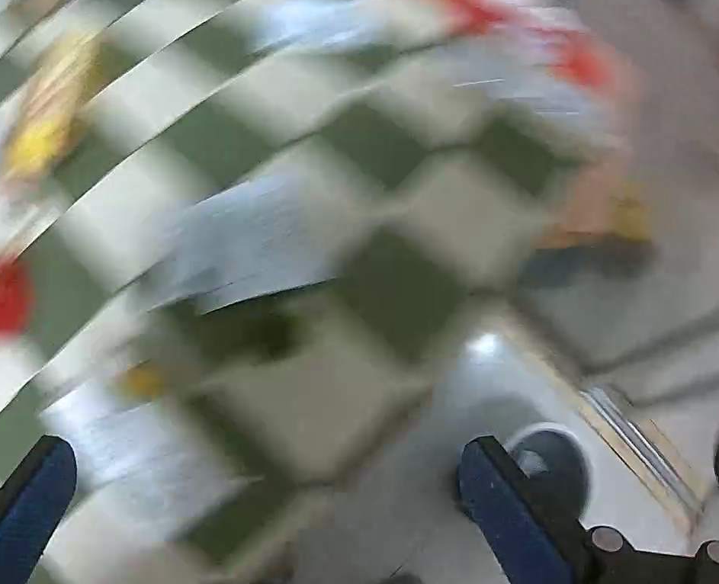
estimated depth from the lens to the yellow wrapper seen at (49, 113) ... 29.4 centimeters
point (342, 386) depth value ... 26.7 centimeters
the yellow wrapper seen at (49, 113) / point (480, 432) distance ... 104.8 centimeters
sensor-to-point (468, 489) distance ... 11.0 centimeters
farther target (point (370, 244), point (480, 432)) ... point (480, 432)
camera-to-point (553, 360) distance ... 112.0 centimeters
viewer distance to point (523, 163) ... 34.9 centimeters
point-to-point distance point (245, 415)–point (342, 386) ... 5.8 centimeters
